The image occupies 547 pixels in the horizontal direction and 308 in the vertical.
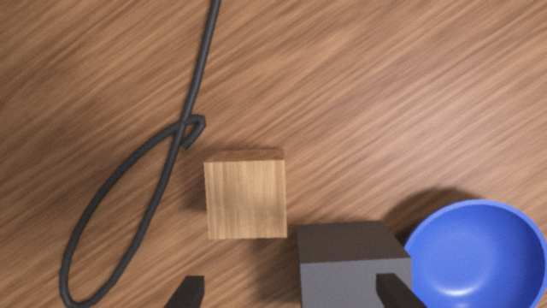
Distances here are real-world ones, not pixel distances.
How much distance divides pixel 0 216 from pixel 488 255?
34.3cm

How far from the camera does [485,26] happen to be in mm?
225

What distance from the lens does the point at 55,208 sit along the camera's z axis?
0.249 meters

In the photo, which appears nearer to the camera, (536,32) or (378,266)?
(378,266)

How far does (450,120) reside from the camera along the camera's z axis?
23.4 cm

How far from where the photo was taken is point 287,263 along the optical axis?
9.91 inches

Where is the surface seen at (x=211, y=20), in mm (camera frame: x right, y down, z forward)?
(-39, -84, 222)

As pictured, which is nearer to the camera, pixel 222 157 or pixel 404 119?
pixel 222 157

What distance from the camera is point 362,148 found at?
238 millimetres

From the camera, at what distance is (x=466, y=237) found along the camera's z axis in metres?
0.242

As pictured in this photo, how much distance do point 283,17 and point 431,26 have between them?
3.73 inches

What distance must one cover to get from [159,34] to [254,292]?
0.621ft

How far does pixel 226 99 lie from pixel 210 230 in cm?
8.7

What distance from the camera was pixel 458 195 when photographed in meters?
0.242

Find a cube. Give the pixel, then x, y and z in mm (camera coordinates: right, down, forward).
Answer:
(347, 263), at (39, 58, 188)

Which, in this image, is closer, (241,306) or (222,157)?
(222,157)

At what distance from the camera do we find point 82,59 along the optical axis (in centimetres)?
23.3

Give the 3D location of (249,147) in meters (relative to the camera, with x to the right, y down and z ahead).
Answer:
(-0.017, -0.004, 0.240)

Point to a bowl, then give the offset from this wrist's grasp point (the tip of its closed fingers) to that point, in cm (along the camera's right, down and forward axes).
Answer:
[478,257], offset (13.5, 2.1, 10.7)
